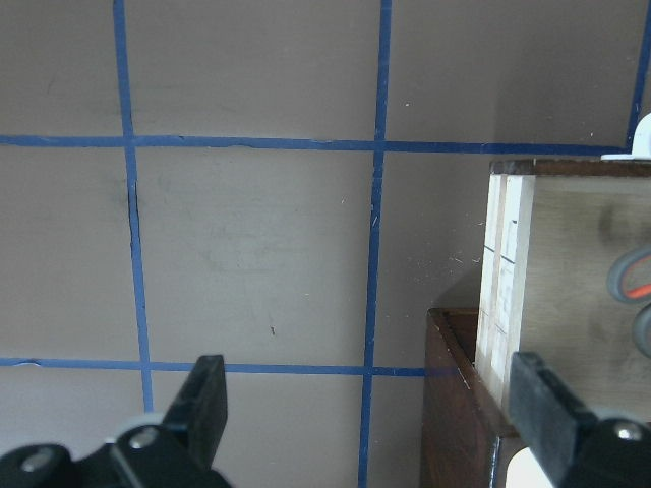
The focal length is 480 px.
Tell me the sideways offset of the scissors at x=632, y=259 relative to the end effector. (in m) right by 0.201
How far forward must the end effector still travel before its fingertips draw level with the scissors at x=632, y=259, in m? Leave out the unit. 0.191
